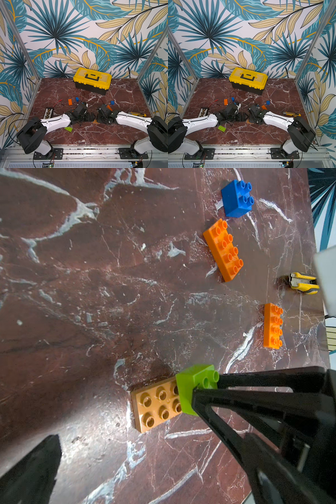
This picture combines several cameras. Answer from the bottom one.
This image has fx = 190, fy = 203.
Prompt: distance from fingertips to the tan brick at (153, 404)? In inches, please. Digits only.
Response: 2.6

